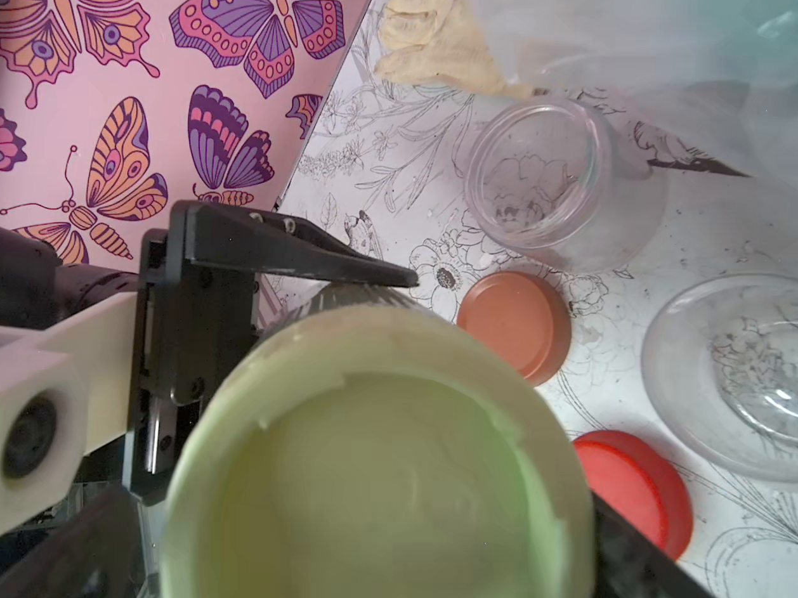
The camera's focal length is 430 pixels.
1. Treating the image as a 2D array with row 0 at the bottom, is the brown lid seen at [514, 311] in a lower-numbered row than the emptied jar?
Yes
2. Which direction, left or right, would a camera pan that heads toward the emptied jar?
Right
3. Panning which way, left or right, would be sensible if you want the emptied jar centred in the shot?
Right
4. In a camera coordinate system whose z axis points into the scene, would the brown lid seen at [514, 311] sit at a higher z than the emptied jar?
Yes
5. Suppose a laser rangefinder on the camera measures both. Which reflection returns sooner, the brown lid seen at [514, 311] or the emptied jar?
The emptied jar
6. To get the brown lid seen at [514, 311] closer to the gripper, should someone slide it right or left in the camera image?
Left
